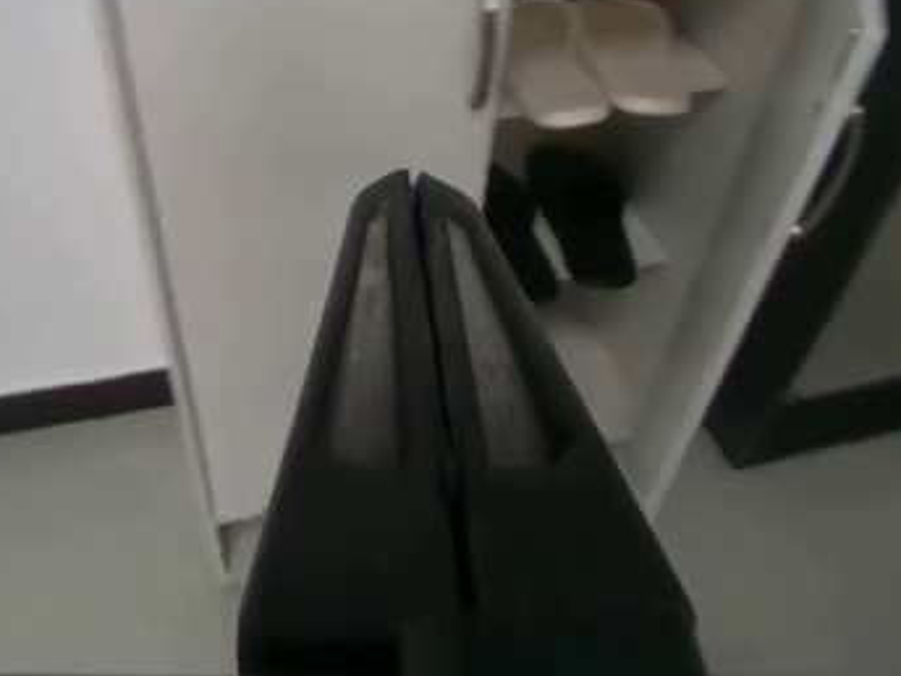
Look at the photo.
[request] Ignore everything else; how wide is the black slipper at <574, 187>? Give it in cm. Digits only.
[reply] 8.5
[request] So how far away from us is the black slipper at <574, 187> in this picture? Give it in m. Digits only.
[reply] 0.878
